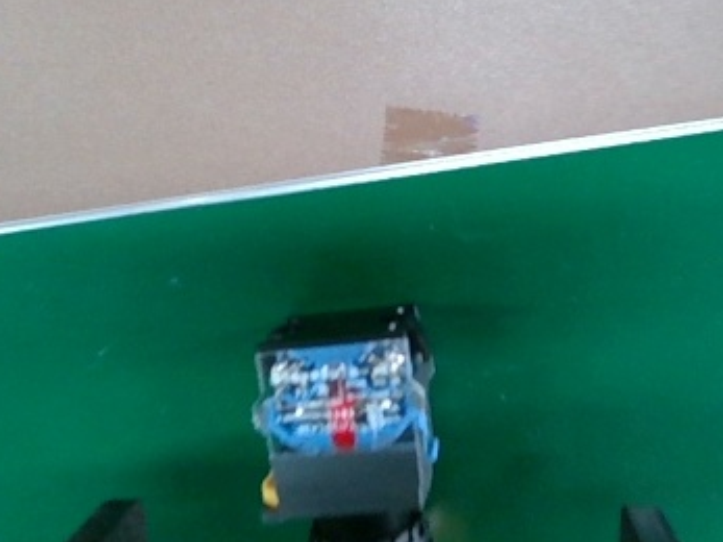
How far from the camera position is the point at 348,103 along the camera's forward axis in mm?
253

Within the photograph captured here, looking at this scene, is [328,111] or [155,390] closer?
[155,390]

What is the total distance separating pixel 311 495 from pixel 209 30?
157mm

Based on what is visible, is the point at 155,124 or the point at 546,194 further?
the point at 155,124

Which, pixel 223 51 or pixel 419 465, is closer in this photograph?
pixel 419 465

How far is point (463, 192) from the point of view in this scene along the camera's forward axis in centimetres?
18.2

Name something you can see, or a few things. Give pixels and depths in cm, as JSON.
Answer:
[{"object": "yellow-orange-capped button", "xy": [348, 428], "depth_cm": 15.7}]

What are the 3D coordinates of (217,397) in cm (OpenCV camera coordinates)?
(-3.4, 3.0, 20.1)

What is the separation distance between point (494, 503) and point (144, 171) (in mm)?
153

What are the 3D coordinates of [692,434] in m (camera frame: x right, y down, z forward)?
(0.078, 0.039, 0.185)

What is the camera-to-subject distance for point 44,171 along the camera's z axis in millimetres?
272

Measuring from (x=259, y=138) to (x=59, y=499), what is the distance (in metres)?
0.118

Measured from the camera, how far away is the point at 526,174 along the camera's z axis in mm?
179

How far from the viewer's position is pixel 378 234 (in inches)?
7.35

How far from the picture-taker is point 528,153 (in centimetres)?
17.8

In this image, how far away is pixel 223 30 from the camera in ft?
0.835

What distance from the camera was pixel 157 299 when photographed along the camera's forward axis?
19.8 cm

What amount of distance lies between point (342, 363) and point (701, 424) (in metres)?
0.090
